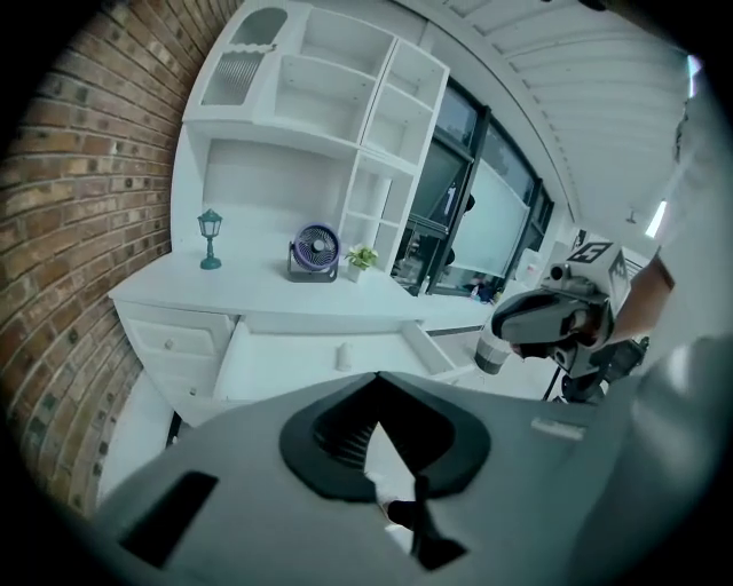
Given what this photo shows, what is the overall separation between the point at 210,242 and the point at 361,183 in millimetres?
804

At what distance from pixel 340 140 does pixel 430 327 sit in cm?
172.0

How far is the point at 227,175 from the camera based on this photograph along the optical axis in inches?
24.00

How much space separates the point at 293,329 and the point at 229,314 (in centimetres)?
18.9

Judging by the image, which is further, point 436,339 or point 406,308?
point 436,339

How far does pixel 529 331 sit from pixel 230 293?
0.590 m

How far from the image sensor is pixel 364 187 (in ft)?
2.997

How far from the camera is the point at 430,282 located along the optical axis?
1816 mm

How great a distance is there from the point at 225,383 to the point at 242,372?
0.104m

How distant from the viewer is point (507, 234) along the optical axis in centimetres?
206.1

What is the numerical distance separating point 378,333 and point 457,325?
1721 mm

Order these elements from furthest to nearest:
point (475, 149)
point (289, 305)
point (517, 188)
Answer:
1. point (517, 188)
2. point (475, 149)
3. point (289, 305)

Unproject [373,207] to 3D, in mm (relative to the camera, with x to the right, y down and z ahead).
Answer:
(28, -512, 985)

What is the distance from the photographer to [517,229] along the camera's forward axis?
2.100m

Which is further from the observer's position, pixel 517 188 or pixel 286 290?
pixel 517 188

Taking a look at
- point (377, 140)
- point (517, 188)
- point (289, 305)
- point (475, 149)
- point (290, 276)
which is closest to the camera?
point (289, 305)

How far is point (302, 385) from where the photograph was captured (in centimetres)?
37.1

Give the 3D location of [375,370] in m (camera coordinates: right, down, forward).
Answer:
(0.016, 0.225, 0.473)

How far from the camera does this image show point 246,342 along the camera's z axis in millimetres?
406

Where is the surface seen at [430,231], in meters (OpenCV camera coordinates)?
(0.575, -0.575, 1.544)

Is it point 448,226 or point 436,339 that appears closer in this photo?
point 448,226

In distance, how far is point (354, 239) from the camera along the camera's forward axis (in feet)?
3.436

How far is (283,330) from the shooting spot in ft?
1.582
